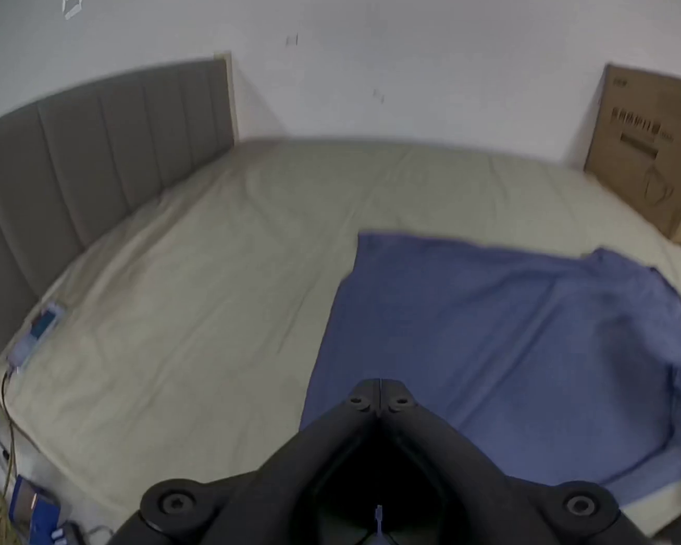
* **camera range to pixel <306, 243>:** 49 centimeters.
* **estimated depth of pixel <553, 166>:** 88 centimeters.
* **sensor-to-pixel <343, 282> distance:** 41 centimeters.
* **dist pixel <424, 331> to pixel <525, 405>:** 14 centimeters.
* **viewer distance to pixel <337, 209>:** 58 centimeters.
* **pixel <189, 462> z-depth:** 22 centimeters.
* **sensor-to-pixel <525, 405> distance:** 25 centimeters.
